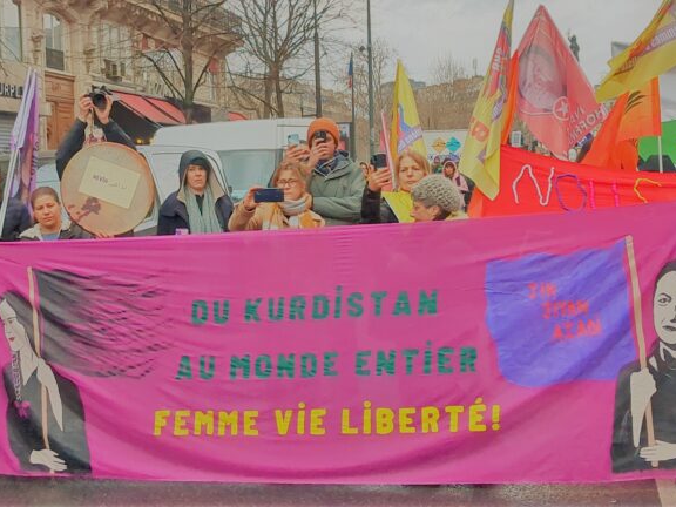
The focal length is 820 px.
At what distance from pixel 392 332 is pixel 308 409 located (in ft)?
1.82

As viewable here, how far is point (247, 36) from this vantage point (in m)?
24.1

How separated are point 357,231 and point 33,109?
306 centimetres

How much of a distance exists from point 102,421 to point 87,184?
144cm

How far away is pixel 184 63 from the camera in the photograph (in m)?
21.1

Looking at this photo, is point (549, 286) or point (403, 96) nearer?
point (549, 286)

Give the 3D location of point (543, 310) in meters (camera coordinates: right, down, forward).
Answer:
(0.98, 0.27, 3.93)

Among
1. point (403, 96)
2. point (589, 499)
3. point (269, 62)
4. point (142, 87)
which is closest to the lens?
point (589, 499)

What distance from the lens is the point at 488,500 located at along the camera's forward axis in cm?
398

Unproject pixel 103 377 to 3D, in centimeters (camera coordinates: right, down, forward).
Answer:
(-119, 63, 416)

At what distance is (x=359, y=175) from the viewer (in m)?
5.40

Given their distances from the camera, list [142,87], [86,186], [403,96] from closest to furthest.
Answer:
[86,186], [403,96], [142,87]

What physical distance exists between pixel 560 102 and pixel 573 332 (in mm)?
4064

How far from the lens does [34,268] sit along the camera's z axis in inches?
168

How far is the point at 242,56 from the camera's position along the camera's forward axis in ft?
83.9

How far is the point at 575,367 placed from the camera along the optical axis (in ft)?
12.7

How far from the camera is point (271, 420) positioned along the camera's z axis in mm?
4018

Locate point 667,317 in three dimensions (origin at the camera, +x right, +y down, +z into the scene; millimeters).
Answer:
(1531, 298, 3837)

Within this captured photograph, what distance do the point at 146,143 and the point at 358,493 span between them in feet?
32.9

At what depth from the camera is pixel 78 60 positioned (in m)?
28.9

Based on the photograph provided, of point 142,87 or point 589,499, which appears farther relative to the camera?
point 142,87

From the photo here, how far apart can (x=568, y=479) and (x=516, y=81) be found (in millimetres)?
4364

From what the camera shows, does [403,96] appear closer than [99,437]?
No
